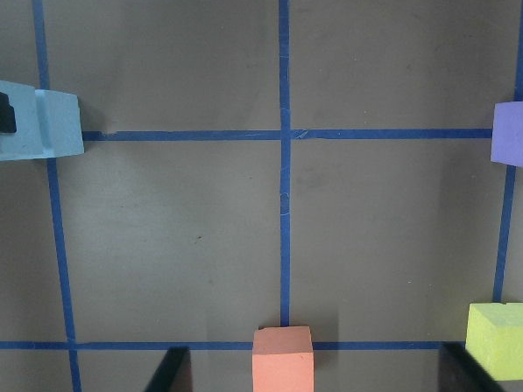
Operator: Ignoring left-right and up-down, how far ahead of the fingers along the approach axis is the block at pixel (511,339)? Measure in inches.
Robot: Approximately 9.0 in.
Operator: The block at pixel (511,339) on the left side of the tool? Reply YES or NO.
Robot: NO
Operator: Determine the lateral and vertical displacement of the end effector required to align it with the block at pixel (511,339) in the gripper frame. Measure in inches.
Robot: Right by 8.3 in, down by 3.7 in.
